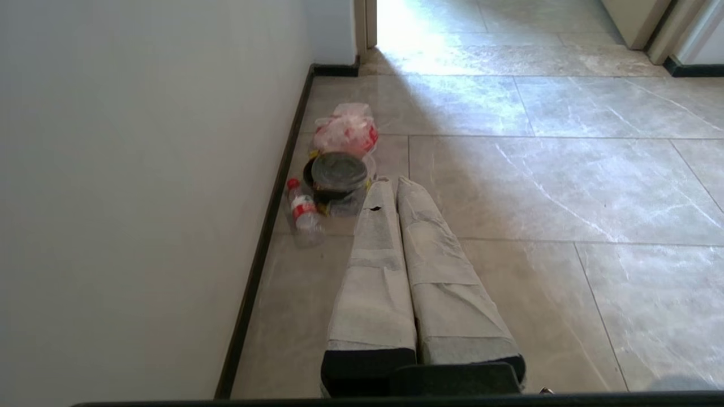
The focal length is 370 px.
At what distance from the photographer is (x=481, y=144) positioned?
115.4 cm

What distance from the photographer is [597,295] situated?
0.808m

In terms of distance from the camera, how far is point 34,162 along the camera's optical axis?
31.2 centimetres

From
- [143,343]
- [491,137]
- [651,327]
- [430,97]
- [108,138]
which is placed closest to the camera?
[108,138]

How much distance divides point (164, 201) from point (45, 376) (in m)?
0.238

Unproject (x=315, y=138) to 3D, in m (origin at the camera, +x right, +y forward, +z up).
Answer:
(-0.141, 1.085, 0.207)

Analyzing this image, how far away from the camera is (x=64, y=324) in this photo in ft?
1.137

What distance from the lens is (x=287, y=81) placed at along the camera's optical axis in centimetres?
109.6

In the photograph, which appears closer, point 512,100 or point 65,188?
point 65,188

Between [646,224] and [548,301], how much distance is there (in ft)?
1.224

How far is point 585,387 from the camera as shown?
0.699m

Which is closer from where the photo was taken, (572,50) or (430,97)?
(430,97)

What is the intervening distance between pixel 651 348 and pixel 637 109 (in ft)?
2.867

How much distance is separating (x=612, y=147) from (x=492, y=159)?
37.6cm

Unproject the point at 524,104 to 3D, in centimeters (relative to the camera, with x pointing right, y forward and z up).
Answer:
(56.1, 128.7, 36.8)

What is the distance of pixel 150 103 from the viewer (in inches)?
18.31

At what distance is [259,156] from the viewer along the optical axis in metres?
0.878
